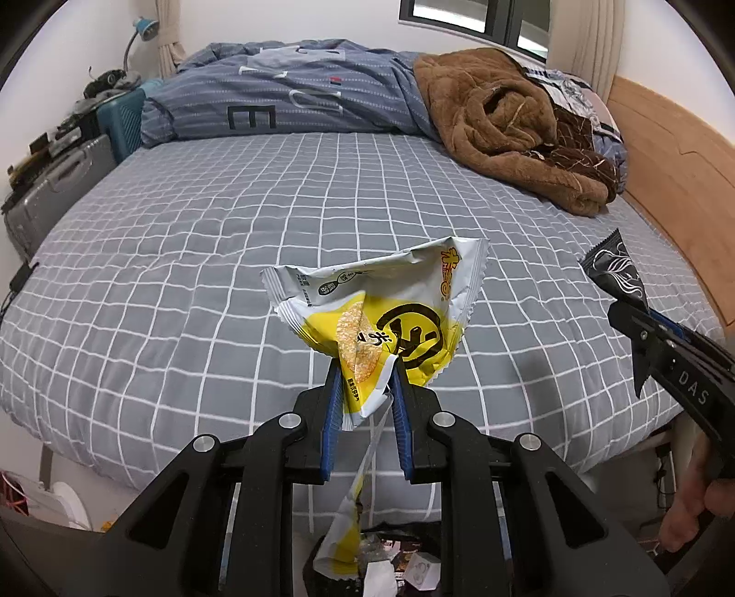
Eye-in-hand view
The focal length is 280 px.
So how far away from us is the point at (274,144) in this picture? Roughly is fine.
65 cm
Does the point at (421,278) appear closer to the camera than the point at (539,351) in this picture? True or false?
True
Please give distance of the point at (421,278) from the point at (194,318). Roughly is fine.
24 cm
